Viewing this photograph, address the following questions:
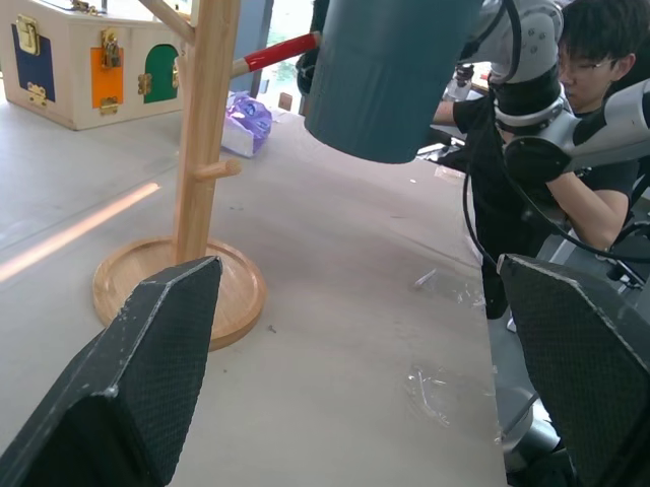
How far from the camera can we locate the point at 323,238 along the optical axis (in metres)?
0.429

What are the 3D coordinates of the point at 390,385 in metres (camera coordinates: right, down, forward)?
(0.046, 0.099, 0.284)

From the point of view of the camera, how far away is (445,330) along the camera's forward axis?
356 mm

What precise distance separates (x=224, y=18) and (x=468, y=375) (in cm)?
29.6

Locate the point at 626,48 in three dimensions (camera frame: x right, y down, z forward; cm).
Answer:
(60.8, -40.0, 80.0)

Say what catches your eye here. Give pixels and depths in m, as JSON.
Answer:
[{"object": "person", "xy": [587, 208], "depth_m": 0.865}]

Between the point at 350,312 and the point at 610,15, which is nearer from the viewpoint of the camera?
the point at 350,312

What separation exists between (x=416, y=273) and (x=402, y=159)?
0.574ft

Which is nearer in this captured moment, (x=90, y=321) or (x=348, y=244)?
(x=90, y=321)

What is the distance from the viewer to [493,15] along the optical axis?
314 mm

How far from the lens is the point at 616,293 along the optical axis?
72 millimetres

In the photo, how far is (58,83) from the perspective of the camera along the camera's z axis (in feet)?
1.507

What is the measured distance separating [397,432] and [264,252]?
197mm

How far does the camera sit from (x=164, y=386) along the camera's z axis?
0.068 m

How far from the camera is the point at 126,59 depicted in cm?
49.7

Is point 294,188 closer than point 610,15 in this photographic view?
Yes

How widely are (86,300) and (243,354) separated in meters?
0.113

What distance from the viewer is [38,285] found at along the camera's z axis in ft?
0.888
